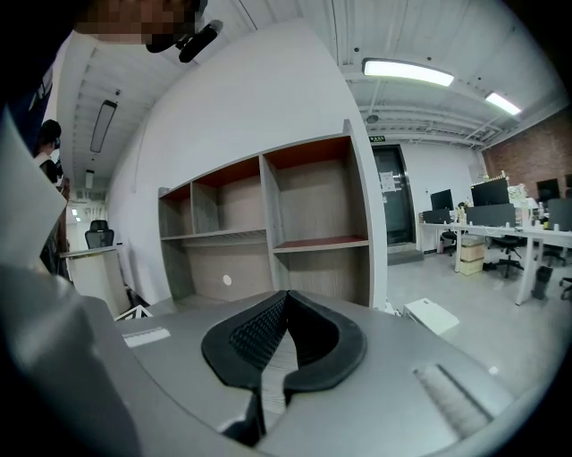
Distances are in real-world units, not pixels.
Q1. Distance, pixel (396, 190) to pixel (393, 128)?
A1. My estimate is 146.5 cm.

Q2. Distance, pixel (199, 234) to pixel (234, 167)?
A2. My estimate is 26.5 cm.

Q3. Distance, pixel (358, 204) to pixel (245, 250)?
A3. My estimate is 43.8 cm.

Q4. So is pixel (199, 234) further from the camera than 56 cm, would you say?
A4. No.

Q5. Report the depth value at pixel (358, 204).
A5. It's 34.1 cm away.

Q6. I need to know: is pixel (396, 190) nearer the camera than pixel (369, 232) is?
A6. No.

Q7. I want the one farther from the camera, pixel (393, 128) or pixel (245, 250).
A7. Pixel (393, 128), it's more distant.

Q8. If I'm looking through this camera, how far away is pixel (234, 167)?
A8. Around 40.8 cm.

